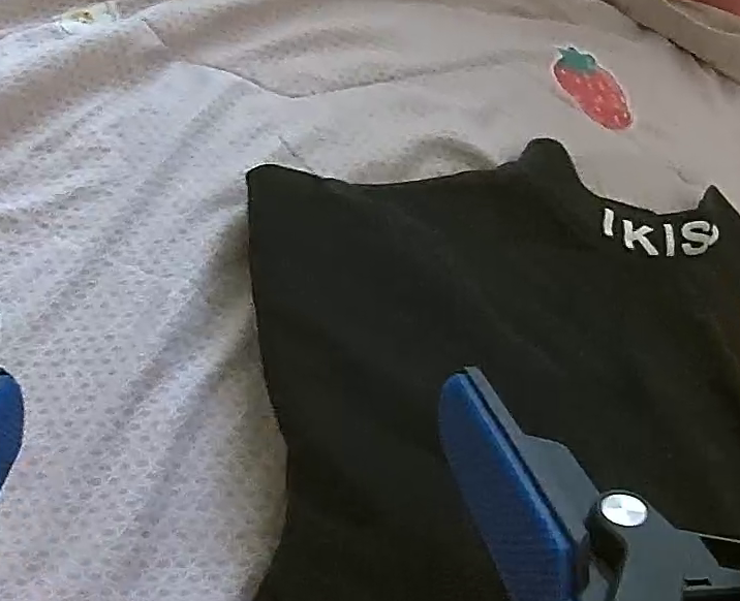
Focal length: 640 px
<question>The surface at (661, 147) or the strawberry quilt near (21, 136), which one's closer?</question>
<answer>The strawberry quilt near (21, 136).</answer>
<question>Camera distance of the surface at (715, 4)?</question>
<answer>About 43.4 cm.</answer>
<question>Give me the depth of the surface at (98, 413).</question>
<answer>About 18.4 cm.</answer>
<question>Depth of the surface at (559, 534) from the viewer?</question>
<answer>About 8.3 cm.</answer>
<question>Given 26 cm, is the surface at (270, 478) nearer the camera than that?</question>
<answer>Yep.</answer>
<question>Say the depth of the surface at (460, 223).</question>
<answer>About 26.6 cm.</answer>
